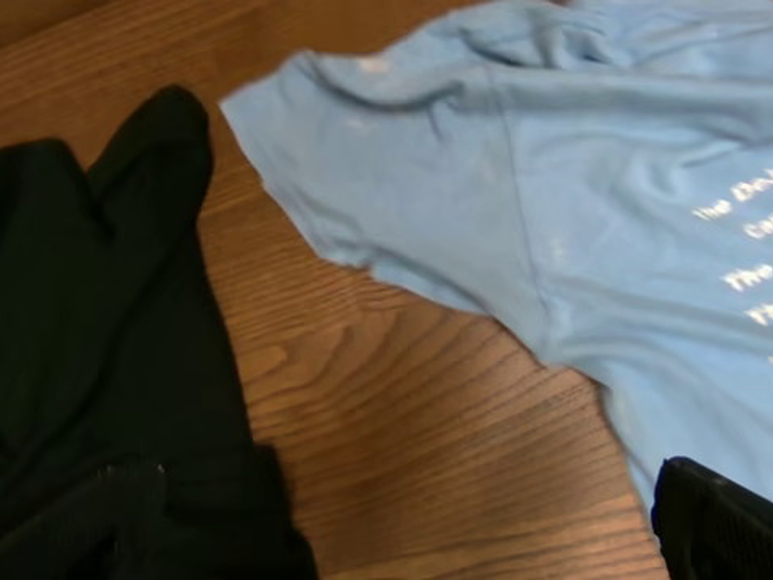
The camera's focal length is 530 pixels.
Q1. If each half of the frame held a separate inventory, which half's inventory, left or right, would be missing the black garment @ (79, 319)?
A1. Right

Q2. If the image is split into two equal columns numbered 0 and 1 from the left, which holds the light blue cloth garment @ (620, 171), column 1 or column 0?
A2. Column 1

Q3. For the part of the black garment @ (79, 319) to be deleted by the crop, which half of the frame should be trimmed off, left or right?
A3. Left

